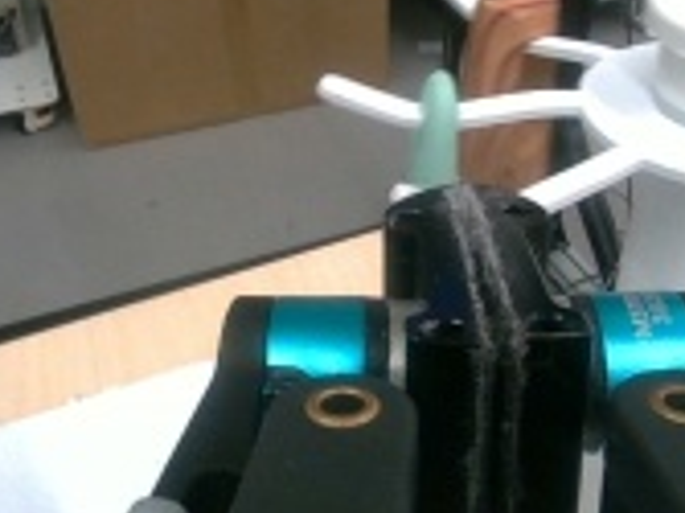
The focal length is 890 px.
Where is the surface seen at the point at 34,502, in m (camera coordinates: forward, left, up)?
(0.571, 0.194, -0.155)

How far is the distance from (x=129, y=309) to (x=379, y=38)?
1467 millimetres

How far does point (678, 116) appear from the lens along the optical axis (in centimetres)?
12.6

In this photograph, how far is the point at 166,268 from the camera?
1.672m

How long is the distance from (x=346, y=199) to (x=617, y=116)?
168.4 centimetres

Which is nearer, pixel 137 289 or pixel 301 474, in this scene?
pixel 301 474

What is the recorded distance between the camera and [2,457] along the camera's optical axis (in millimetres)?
600

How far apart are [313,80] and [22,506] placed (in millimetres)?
1599

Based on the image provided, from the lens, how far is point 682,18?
11.8 cm

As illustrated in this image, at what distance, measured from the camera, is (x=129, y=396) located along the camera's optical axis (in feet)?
2.082

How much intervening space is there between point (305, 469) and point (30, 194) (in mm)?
1915

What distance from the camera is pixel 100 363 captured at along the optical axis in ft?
2.220

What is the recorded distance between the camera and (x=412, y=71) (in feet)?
7.143

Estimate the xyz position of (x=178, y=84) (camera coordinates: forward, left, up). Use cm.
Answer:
(195.5, 35.9, 37.9)

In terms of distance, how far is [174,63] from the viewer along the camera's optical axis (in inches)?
75.67

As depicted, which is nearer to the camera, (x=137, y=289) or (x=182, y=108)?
(x=137, y=289)

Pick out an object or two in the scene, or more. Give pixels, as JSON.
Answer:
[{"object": "brown wooden handle", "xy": [514, 47]}]

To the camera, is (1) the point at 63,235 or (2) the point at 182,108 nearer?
(1) the point at 63,235
